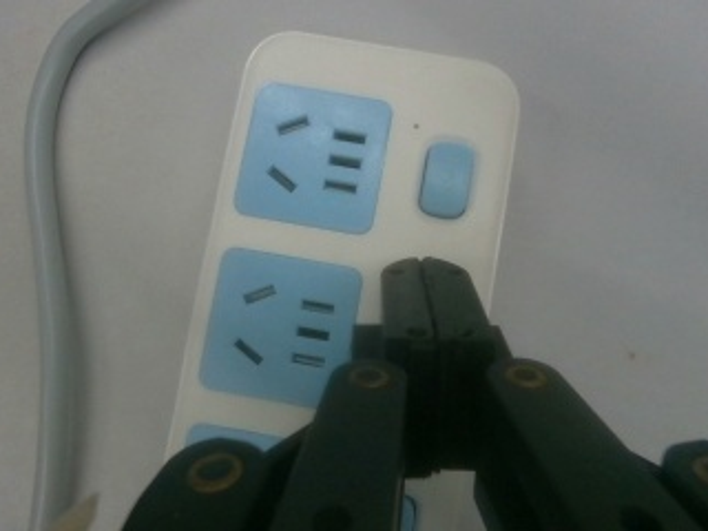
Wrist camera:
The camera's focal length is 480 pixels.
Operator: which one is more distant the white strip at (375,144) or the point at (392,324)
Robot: the white strip at (375,144)
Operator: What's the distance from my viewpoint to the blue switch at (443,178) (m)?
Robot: approximately 0.11 m
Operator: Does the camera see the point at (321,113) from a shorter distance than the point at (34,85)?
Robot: yes
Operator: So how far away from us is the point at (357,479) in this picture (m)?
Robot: approximately 0.05 m
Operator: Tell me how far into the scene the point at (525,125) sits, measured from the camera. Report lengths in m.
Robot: approximately 0.15 m
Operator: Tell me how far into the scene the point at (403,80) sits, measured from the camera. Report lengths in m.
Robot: approximately 0.12 m
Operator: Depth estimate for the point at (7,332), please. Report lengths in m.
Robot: approximately 0.15 m
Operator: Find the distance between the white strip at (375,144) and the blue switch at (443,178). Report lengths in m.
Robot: approximately 0.02 m
